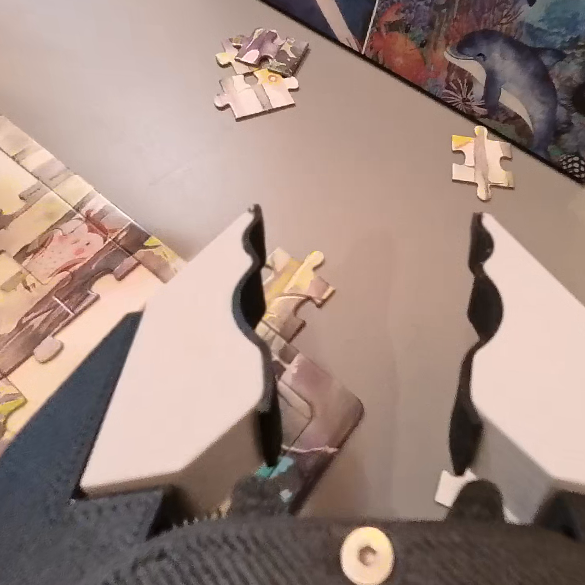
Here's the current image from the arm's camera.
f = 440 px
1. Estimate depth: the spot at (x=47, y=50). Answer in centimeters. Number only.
26.5
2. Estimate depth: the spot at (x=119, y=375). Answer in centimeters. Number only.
8.5
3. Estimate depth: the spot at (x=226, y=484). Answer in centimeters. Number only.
7.4
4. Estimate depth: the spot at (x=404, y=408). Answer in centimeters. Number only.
17.8
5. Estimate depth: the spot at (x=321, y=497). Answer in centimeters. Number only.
16.9
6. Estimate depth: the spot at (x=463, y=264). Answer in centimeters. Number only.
19.9
